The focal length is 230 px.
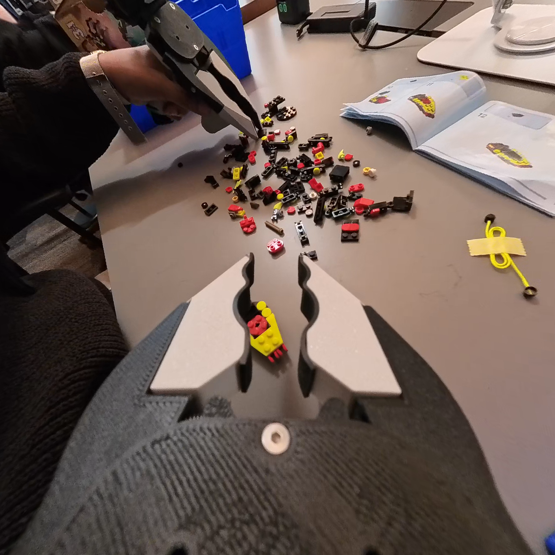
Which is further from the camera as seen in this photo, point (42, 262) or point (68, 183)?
point (42, 262)

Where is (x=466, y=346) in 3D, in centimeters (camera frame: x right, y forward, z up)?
(12.6, 15.5, -4.6)

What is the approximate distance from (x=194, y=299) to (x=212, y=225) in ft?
0.655

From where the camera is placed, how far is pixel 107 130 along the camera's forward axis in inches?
12.57

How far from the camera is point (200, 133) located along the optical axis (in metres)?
0.399

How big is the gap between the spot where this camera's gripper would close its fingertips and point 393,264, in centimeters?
10.7

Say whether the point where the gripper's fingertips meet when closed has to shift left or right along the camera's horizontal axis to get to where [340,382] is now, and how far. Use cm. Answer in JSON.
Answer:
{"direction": "right", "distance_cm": 1.8}

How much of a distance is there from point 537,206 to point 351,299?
0.685 ft

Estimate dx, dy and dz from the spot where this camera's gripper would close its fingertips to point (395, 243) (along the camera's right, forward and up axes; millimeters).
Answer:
(104, 53, 16)

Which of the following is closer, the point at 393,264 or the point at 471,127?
the point at 393,264

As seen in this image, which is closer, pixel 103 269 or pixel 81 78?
pixel 81 78

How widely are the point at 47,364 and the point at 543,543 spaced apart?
0.311m

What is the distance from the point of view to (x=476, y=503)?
0.146ft

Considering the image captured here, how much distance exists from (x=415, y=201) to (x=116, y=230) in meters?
0.368

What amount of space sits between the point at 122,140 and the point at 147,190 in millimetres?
222

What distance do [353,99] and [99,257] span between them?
62.52 inches

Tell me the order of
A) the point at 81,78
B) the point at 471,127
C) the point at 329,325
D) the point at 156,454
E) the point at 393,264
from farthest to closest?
the point at 81,78 → the point at 471,127 → the point at 393,264 → the point at 329,325 → the point at 156,454

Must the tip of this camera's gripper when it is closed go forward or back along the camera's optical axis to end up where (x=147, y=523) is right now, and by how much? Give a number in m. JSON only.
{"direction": "back", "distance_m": 0.114}

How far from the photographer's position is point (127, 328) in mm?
234

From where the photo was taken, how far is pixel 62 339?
7.61 inches

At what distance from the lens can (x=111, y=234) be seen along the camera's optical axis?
1.049 ft

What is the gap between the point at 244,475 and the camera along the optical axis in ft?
0.146

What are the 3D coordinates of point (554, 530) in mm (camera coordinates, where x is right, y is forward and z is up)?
(131, 110, -119)

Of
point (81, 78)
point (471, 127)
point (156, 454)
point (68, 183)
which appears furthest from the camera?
point (68, 183)

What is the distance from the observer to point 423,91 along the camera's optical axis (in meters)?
0.264

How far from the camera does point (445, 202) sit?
0.213 m

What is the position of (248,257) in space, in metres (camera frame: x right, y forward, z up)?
(-0.016, 0.125, 0.011)
